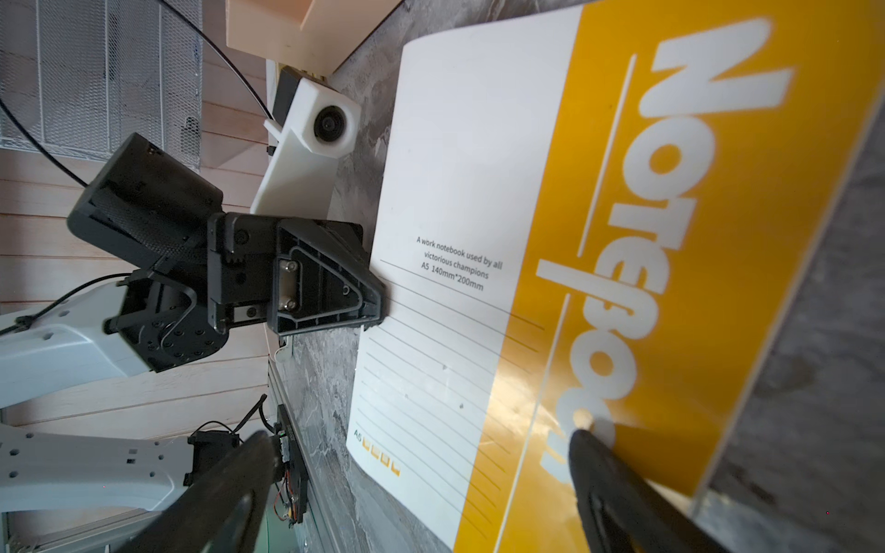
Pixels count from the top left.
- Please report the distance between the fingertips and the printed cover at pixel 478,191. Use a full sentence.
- The distance from the fingertips to the printed cover at pixel 478,191 is 91 mm.
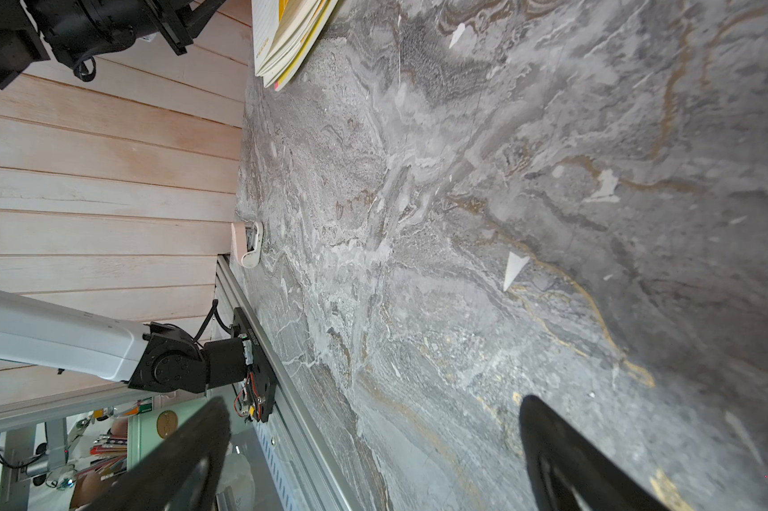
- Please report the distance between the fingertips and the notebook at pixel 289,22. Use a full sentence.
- The distance from the fingertips to the notebook at pixel 289,22 is 345 mm.
